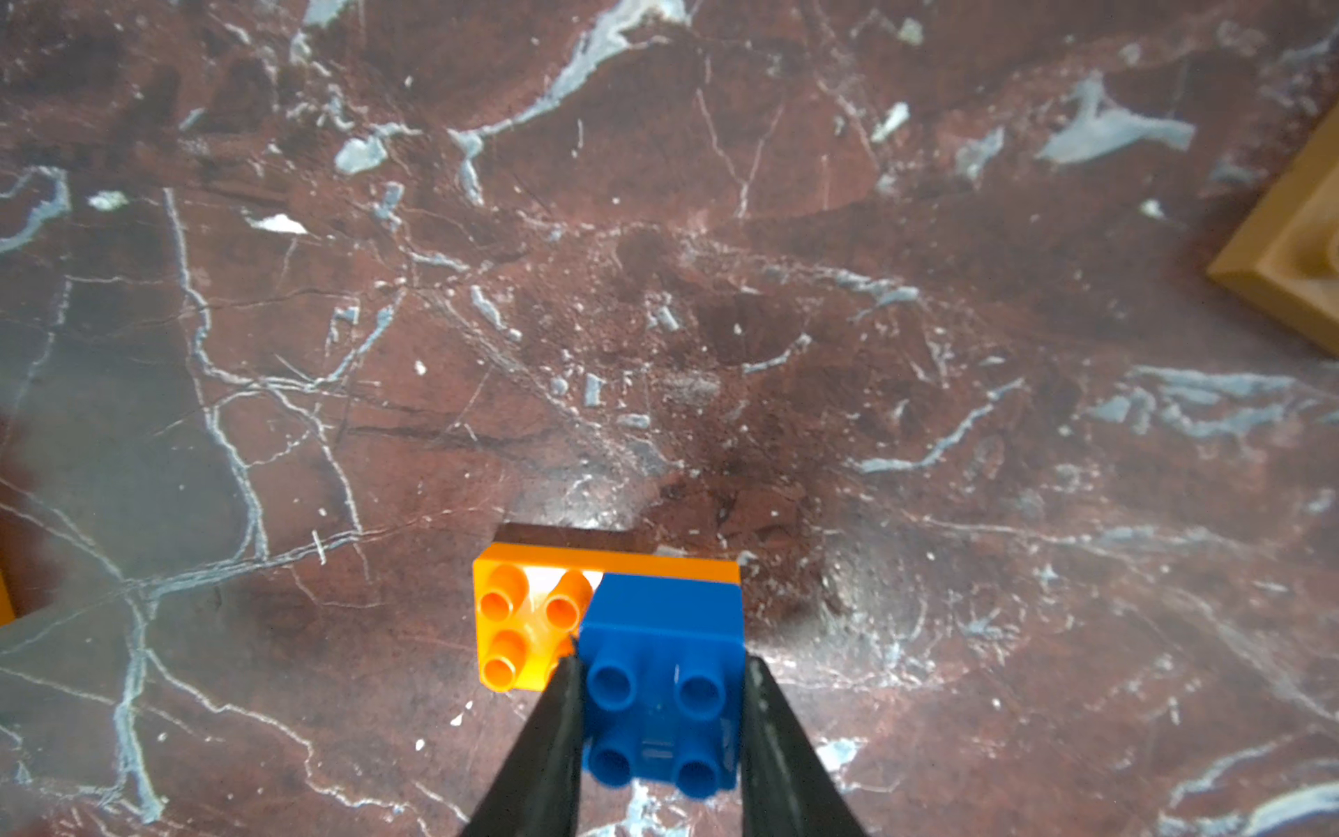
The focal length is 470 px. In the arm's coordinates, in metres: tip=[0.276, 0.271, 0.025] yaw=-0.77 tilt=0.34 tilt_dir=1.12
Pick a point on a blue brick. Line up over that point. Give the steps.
Blue brick: pixel (664, 615)
Going straight down, the gripper lands at: (661, 679)
Error right in the picture ≈ 0.000 m
Error up in the picture ≈ 0.013 m
Picture right, in the arm's axes = (cos(yaw), sin(yaw)) = (cos(-0.77), sin(-0.77)) = (0.718, -0.696)
Picture up, in the arm's axes = (-sin(yaw), cos(yaw)) = (0.696, 0.718)
Move = error right × picture right + error up × picture up = 0.000 × (0.718, -0.696) + 0.013 × (0.696, 0.718) = (0.009, 0.009) m
Target = tip + move = (0.276, 0.271) + (0.009, 0.009) = (0.285, 0.280) m
Distance to move = √(0.009² + 0.009²) = 0.013 m
Lined up before the move (within 0.02 m)? 0.013 < 0.02, so yes
